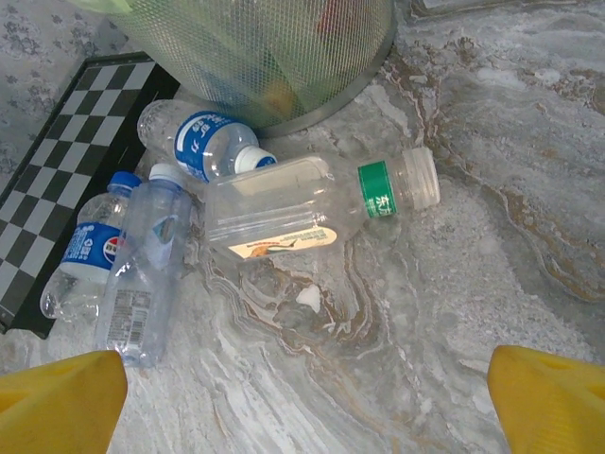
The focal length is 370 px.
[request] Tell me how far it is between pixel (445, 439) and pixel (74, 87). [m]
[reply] The segment joining pixel (445, 439) and pixel (74, 87) has a length of 0.603 m.
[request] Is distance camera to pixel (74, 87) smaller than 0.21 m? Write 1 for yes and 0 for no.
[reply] 0
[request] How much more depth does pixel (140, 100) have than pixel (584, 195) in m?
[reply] The distance from the camera to pixel (140, 100) exceeds that to pixel (584, 195) by 0.210 m.
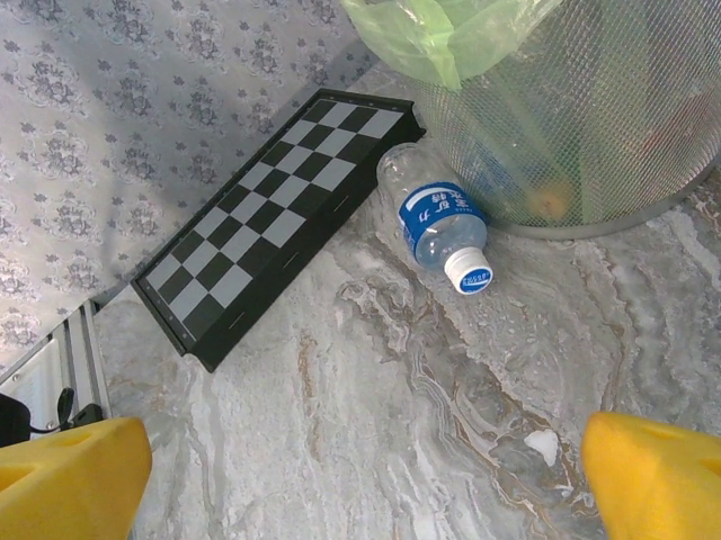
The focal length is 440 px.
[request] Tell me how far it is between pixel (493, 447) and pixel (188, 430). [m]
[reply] The segment joining pixel (493, 447) and pixel (188, 430) has a length of 0.281 m.
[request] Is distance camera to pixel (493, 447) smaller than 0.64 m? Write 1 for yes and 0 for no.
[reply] 1
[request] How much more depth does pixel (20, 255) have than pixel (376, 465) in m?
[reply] The distance from the camera to pixel (20, 255) exceeds that to pixel (376, 465) by 0.259 m.
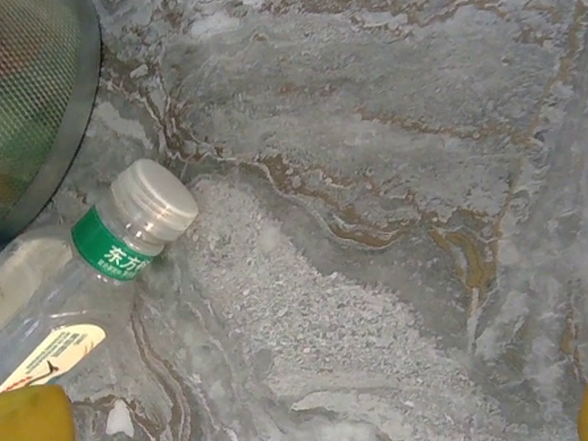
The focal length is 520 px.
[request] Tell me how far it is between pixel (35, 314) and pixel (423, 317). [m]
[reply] The segment joining pixel (35, 314) and pixel (423, 317) has a length of 0.179 m.
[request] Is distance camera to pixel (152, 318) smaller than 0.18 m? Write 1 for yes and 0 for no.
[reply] 0
